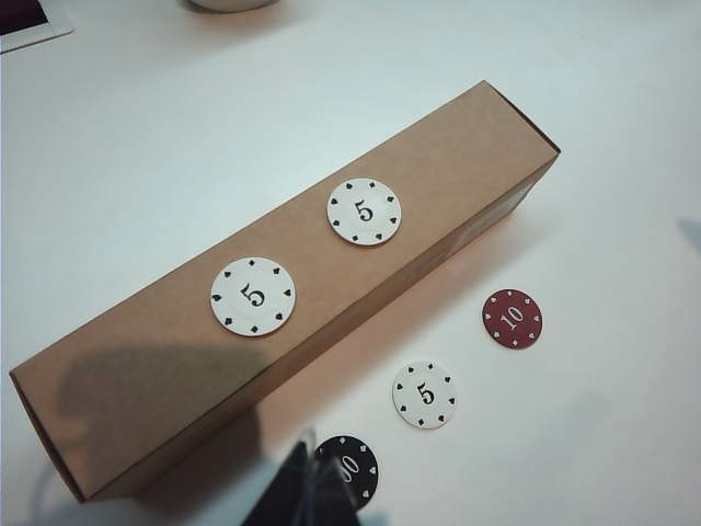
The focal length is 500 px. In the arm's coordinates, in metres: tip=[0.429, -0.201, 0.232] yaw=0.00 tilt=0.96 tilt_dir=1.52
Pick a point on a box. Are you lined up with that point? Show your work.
Box: at (137, 386)
Going straight down, the gripper lands at: (313, 489)
Gap right in the picture: about -0.077 m
Gap up in the picture: about 0.037 m
Picture right, in the arm's axes = (cos(yaw), sin(yaw)) = (cos(0.00), sin(0.00)) = (1.000, 0.000)
Picture up, in the arm's axes = (-sin(yaw), cos(yaw)) = (0.000, 1.000)
Move = gap right * picture right + gap up * picture up = -0.077 * (1.000, 0.000) + 0.037 * (0.000, 1.000) = (-0.077, 0.037) m
Target = tip + move = (0.429, -0.201) + (-0.077, 0.037) = (0.352, -0.164) m
Distance to move = sqrt((-0.077)^2 + 0.037^2) = 0.085 m
Lined up (within 0.02 m)? 0.085 >= 0.02, so no
